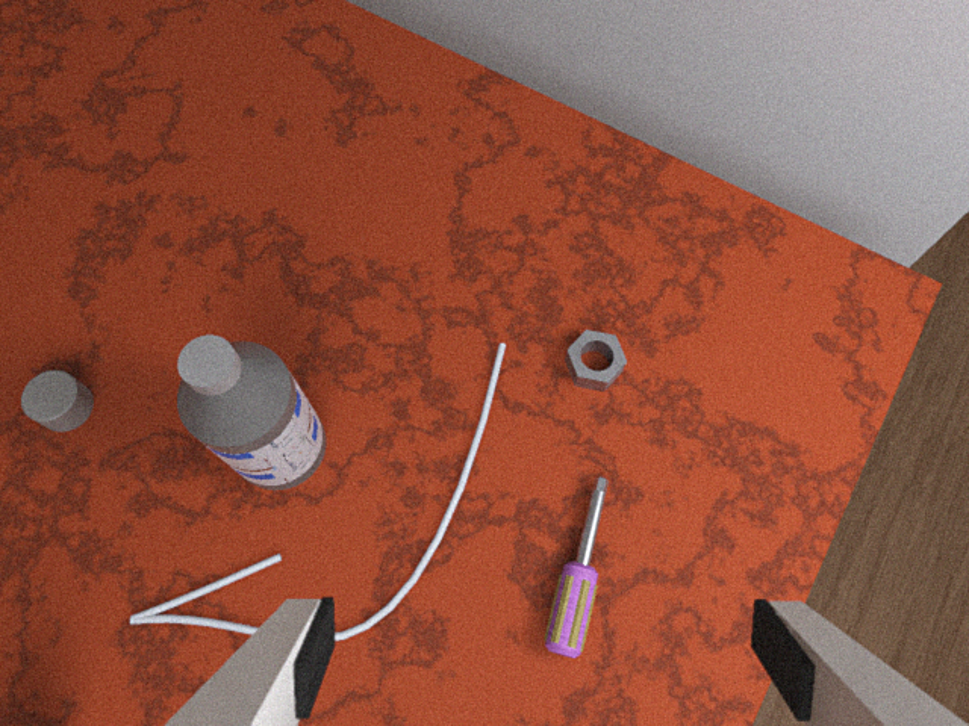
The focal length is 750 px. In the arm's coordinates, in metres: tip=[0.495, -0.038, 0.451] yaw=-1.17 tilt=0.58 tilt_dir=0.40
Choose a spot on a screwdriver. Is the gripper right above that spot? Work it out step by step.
Screwdriver: at (577, 586)
Going straight down, the gripper lands at: (498, 661)
Gap right in the picture: about 0.051 m
Gap up in the picture: about 0.045 m
Picture right, in the arm's axes = (cos(yaw), sin(yaw)) = (cos(-1.17), sin(-1.17)) = (0.390, -0.921)
Picture up, in the arm's axes = (-sin(yaw), cos(yaw)) = (0.921, 0.390)
Move = gap right * picture right + gap up * picture up = 0.051 * (0.390, -0.921) + 0.045 * (0.921, 0.390) = (0.061, -0.029) m
Goal = tip + move = (0.495, -0.038) + (0.061, -0.029) = (0.556, -0.067) m
Length of the move = sqrt(0.061^2 + (-0.029)^2) = 0.068 m
Lined up (within 0.02 m)? 0.068 >= 0.02, so no
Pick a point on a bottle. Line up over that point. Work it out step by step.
Bottle: at (249, 412)
Going straight down, the gripper lands at: (498, 661)
Gap right in the picture: about -0.142 m
Gap up in the picture: about 0.128 m
Picture right, in the arm's axes = (cos(yaw), sin(yaw)) = (cos(-1.17), sin(-1.17)) = (0.390, -0.921)
Picture up, in the arm's axes = (-sin(yaw), cos(yaw)) = (0.921, 0.390)
Move = gap right * picture right + gap up * picture up = -0.142 * (0.390, -0.921) + 0.128 * (0.921, 0.390) = (0.063, 0.181) m
Goal = tip + move = (0.495, -0.038) + (0.063, 0.181) = (0.558, 0.143) m
Length of the move = sqrt(0.063^2 + 0.181^2) = 0.192 m
Lined up to begin with (within 0.02 m)? 0.192 >= 0.02, so no
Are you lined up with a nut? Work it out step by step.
Nut: at (601, 347)
Going straight down, the gripper lands at: (498, 661)
Gap right in the picture: about 0.079 m
Gap up in the picture: about 0.220 m
Picture right, in the arm's axes = (cos(yaw), sin(yaw)) = (cos(-1.17), sin(-1.17)) = (0.390, -0.921)
Picture up, in the arm's axes = (-sin(yaw), cos(yaw)) = (0.921, 0.390)
Move = gap right * picture right + gap up * picture up = 0.079 * (0.390, -0.921) + 0.220 * (0.921, 0.390) = (0.233, 0.013) m
Goal = tip + move = (0.495, -0.038) + (0.233, 0.013) = (0.728, -0.025) m
Length of the move = sqrt(0.233^2 + 0.013^2) = 0.233 m
Lined up (within 0.02 m)? 0.233 >= 0.02, so no
